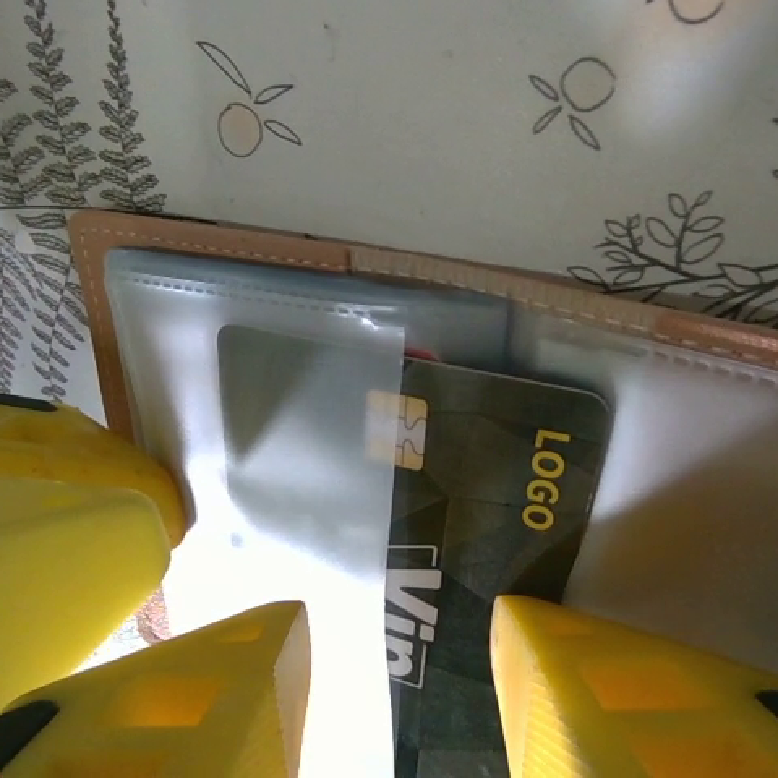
the black credit card near (522, 470) distance (gripper tips):
3cm.
